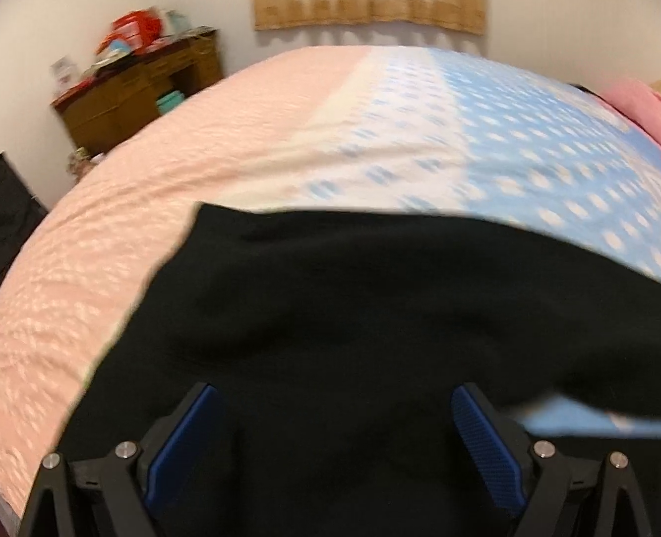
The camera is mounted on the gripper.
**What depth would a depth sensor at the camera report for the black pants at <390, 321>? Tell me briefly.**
It's about 6 inches away.

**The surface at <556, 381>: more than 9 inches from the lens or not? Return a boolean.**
False

